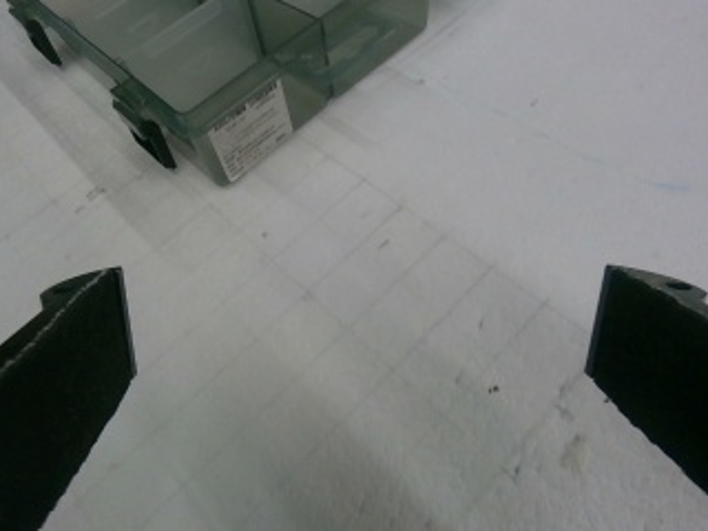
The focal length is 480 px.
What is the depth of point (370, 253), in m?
0.17
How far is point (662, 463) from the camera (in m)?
0.12
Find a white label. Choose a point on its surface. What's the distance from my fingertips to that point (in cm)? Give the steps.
Where the fingertips would meet: at (344, 293), depth ≈ 11.2 cm
White label: at (251, 131), depth ≈ 18.2 cm
Ahead = object depth - fingertip depth = 18.2 - 11.2 = 7.0 cm
Right of the fingertips ≈ -3.0 cm
Down from the fingertips ≈ -5.7 cm
Straight-line distance = √(ahead² + right² + down²) = √(7.0² + (-3.0)² + (-5.7)²) = 9.5 cm
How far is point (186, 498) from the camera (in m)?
0.14
